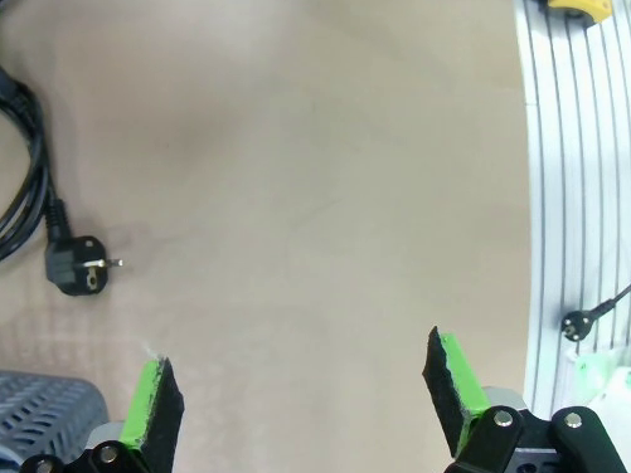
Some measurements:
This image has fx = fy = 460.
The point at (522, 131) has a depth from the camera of 31 centimeters.
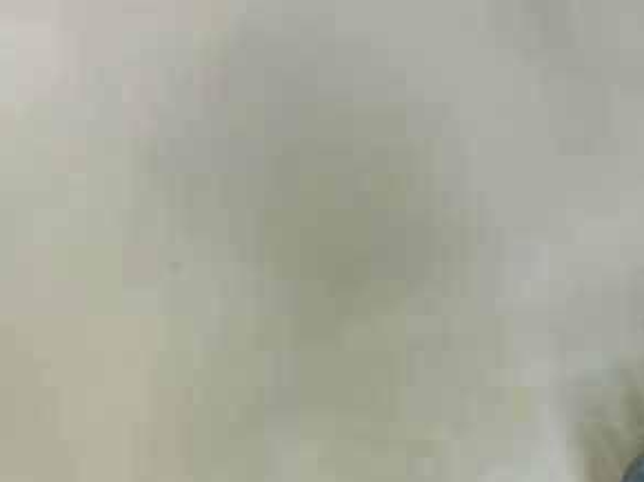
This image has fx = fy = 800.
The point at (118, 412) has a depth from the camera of 36 centimeters.
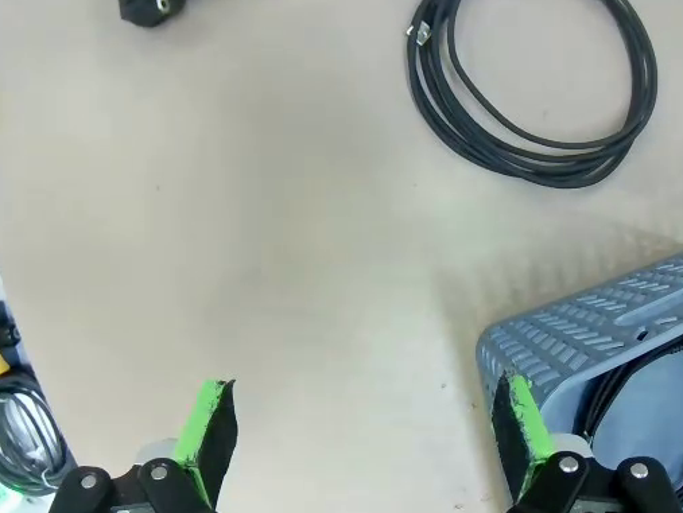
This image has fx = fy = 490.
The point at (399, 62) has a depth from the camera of 28 centimeters.
